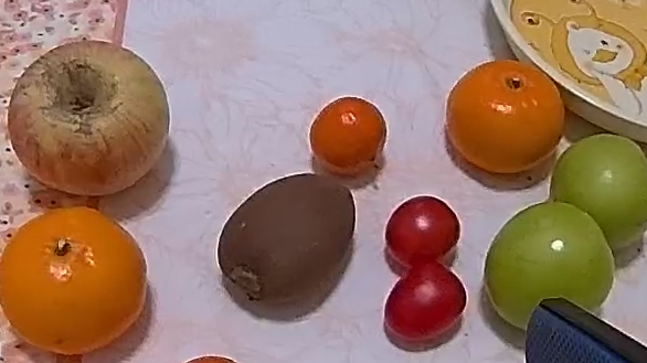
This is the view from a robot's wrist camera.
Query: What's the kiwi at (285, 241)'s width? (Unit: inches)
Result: 2.5 in
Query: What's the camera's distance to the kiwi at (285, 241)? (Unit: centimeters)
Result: 33.6 cm
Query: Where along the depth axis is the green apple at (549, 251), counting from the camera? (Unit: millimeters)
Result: 321 mm
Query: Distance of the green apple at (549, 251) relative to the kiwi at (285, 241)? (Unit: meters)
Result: 0.109 m
